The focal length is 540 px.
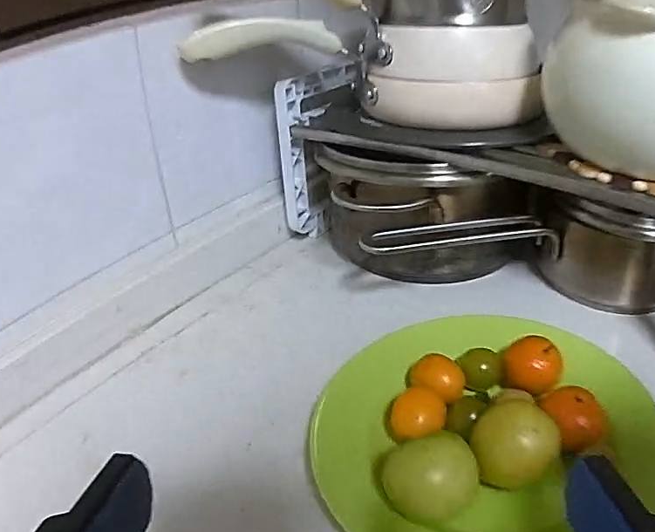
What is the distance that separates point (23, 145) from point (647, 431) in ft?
1.522

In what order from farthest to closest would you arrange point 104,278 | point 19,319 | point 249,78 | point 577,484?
point 249,78, point 104,278, point 19,319, point 577,484

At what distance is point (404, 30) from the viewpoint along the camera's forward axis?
0.406 m

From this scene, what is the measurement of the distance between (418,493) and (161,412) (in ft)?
0.664

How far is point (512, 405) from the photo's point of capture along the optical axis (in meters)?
0.270

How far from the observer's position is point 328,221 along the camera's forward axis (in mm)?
568

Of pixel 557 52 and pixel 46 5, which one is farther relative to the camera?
pixel 46 5

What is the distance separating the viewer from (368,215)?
45.4 cm

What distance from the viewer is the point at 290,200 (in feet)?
1.735

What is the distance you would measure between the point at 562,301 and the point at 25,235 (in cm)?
44.2

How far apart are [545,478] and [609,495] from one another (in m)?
0.222

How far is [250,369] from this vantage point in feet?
1.302

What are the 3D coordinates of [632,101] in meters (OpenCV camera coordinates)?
(0.192, -0.109, 0.293)

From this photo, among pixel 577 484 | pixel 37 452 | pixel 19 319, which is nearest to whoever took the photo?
pixel 577 484

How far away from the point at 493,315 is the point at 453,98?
0.591 ft

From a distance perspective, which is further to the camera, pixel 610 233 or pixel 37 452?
pixel 610 233

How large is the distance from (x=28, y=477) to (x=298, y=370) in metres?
0.215

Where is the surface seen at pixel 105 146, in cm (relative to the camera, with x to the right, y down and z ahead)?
(-17.5, -9.7, 39.3)

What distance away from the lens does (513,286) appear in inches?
18.28

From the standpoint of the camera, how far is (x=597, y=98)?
30.9 cm

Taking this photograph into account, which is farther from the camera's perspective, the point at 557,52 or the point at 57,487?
the point at 557,52

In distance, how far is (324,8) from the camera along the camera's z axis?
1.681ft

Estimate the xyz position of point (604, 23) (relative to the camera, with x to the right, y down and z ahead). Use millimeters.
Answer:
(176, -162, 291)
